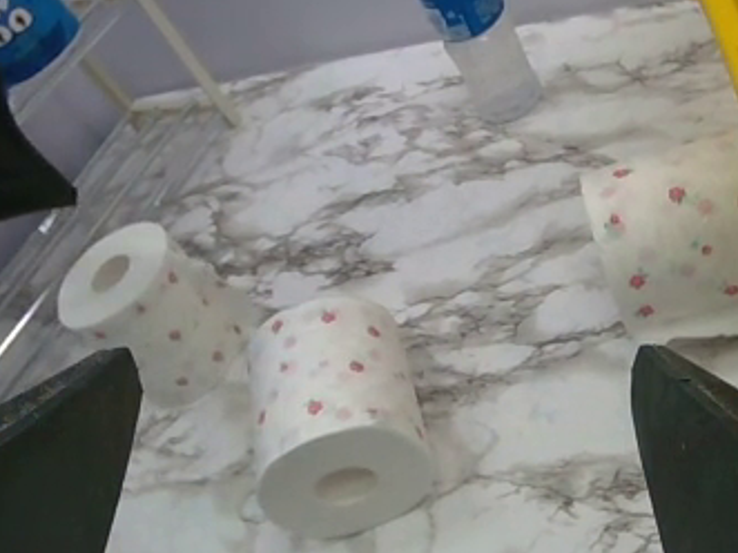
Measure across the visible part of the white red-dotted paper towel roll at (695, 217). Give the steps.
Real size ≈ 11.3 cm
Edge pixels: (677, 151), (729, 333)
Size in pixels = sqrt((729 - 677)^2 + (333 - 151)^2) = 189 px
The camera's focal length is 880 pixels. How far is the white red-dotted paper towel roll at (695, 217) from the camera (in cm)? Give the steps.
Distance from the camera = focal length * real size / size in pixels = 880 * 11.3 / 189 = 52.6 cm
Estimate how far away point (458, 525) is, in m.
0.543
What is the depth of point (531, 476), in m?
0.544
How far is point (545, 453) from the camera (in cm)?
55.1
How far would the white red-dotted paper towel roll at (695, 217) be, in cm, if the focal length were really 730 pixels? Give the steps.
Distance from the camera = focal length * real size / size in pixels = 730 * 11.3 / 189 = 43.6 cm
